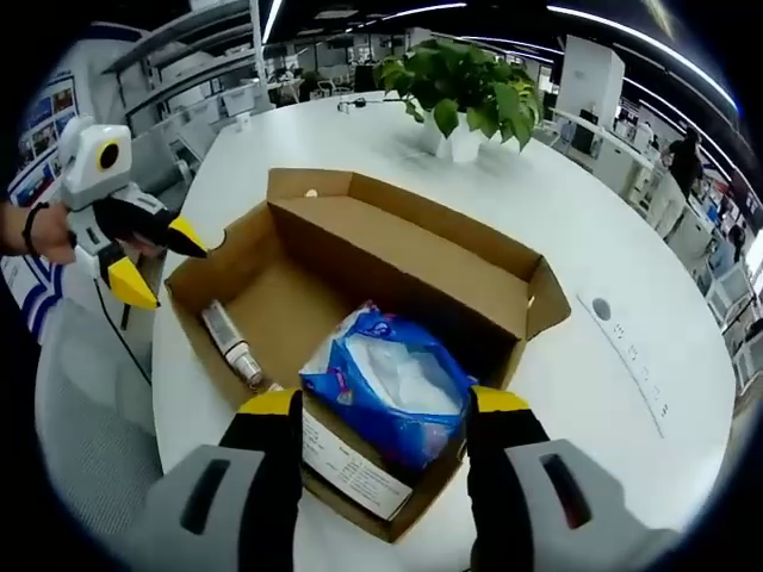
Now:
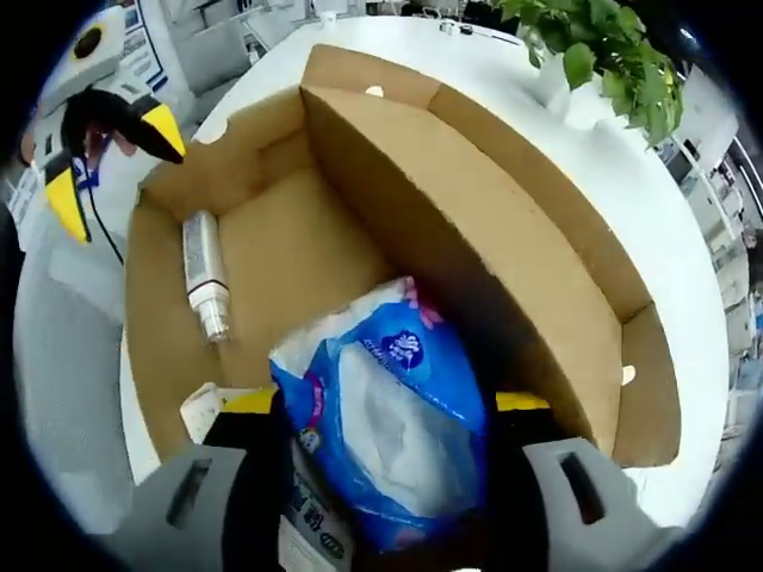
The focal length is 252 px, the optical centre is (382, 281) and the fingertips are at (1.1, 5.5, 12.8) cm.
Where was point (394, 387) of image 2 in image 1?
[384, 347]
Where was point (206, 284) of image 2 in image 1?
[238, 344]
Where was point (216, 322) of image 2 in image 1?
[252, 367]
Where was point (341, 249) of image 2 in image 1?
[321, 300]
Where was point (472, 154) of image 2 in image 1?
[380, 215]
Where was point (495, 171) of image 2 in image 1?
[396, 220]
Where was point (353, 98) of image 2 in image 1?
[302, 202]
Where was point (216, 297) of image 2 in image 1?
[248, 351]
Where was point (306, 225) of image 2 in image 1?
[294, 292]
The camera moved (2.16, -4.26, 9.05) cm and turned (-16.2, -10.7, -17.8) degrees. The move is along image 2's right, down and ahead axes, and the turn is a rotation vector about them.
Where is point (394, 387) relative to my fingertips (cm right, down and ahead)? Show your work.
In image 1: (384, 347)
Lens distortion: small
Corrected for the turn = (384, 347) rotated by (16.2, 10.7, 17.8) degrees = (421, 280)
Shift in y = 280 − 387 = -107 px
Pixels from centre = 280 − 281 = -1 px
Depth = (focal length × move down − pixels from centre × move ahead) ÷ shift = (252 × (-4.26) − (-1) × 9.05) ÷ (-107) = (-1073.52 − (-9.05)) ÷ (-107) = -1064.47 ÷ (-107) = 9.9 cm
Right of the camera ≈ 0.5 cm
Down from the camera ≈ 4.5 cm
Offset = (right, down, depth) − fingertips = (0.5, 4.5, 9.9) − (1.1, 5.5, 12.8) = (-0.6, -1.0, -2.9) cm
Between the fingers? maybe
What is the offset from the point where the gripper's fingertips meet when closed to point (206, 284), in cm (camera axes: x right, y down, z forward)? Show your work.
In image 1: (238, 344)
Lens distortion: large, but it mostly cancels out here
Corrected for the turn = (238, 344) rotated by (16.2, 10.7, 17.8) degrees = (295, 235)
Shift in x = 295 − 206 = 89 px
Pixels from centre = 295 − 382 = -87 px
Depth = (focal length × move right − pixels from centre × move ahead) ÷ shift = (252 × 2.16 − (-87) × 9.05) ÷ 89 = (544.32 − (-787.35)) ÷ 89 = 1331.67 ÷ 89 = 15.0 cm
Right of the camera ≈ -12.7 cm
Down from the camera ≈ 0.2 cm
Offset = (right, down, depth) − fingertips = (-12.7, 0.2, 15.0) − (1.1, 5.5, 12.8) = (-13.8, -5.3, 2.2) cm
Between the fingers? no
